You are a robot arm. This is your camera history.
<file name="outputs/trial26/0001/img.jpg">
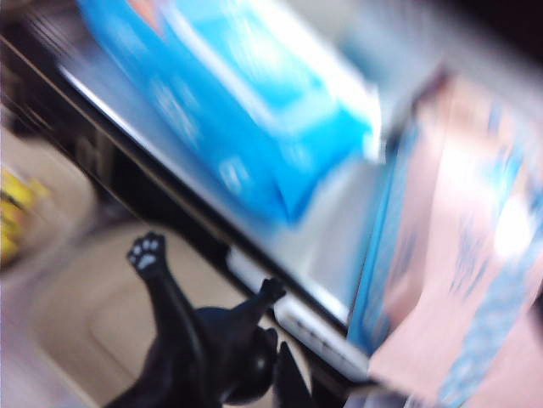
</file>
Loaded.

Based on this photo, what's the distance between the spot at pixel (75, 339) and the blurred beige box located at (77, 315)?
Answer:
1.6 cm
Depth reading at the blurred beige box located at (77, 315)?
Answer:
28.1 cm
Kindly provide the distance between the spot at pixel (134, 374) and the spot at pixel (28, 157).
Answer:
18.3 cm
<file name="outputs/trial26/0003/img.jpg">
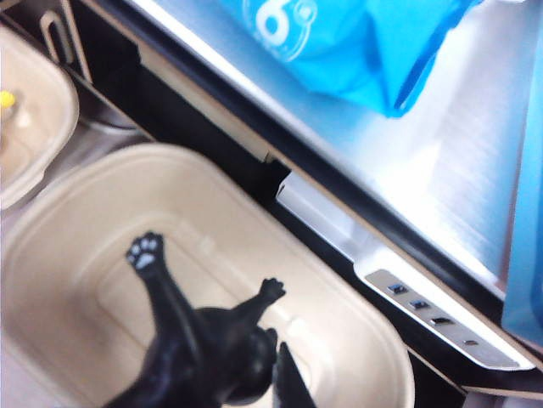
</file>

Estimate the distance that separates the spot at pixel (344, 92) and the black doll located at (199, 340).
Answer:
8.6 cm
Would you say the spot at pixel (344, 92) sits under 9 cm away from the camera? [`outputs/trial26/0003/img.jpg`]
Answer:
No
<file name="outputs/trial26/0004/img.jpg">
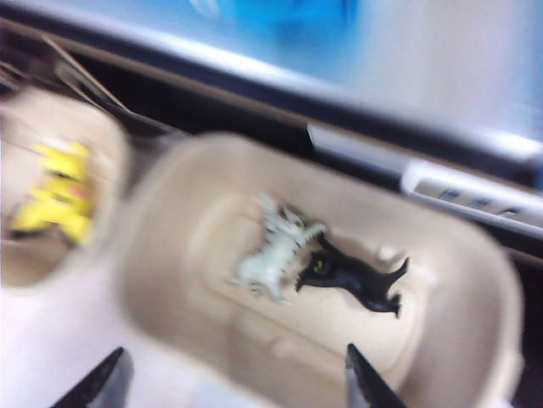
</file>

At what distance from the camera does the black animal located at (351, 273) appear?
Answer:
21.1 cm
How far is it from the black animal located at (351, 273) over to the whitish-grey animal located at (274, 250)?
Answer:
4.9 cm
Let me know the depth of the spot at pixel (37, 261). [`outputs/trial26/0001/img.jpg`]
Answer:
26.8 cm
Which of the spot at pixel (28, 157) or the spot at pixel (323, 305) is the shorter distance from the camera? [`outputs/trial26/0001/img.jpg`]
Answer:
The spot at pixel (323, 305)
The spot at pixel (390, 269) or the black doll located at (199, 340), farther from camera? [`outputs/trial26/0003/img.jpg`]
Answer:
The spot at pixel (390, 269)
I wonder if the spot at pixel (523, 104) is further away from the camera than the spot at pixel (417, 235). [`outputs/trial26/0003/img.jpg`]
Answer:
Yes
